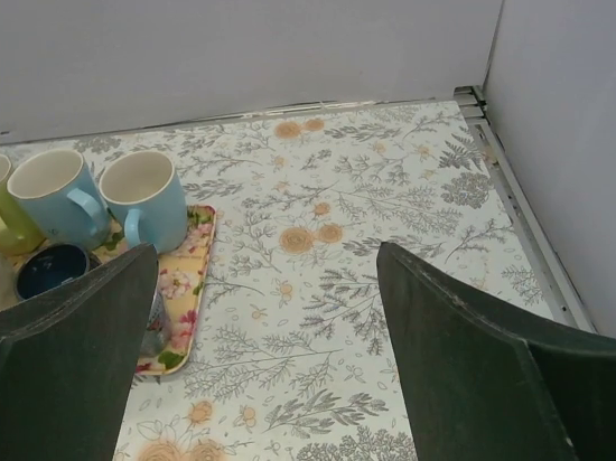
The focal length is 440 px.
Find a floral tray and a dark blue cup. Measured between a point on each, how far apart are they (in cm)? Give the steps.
Floral tray: pixel (184, 265), depth ≈ 51.0 cm
Dark blue cup: pixel (59, 264), depth ≈ 47.4 cm
Gap across the image ≈ 12.8 cm
Depth gap = 51.0 - 47.4 = 3.6 cm
Total distance = √(gap across the image² + depth gap²) = √(12.8² + 3.6²) = 13.3 cm
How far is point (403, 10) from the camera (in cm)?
59.3
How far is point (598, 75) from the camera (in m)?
0.408
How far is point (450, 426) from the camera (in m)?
0.091
